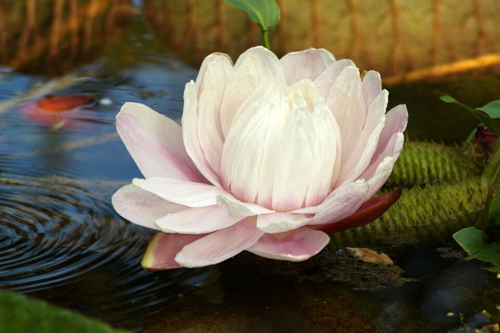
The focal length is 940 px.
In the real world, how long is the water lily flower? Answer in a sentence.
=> My estimate is 24.9 cm.
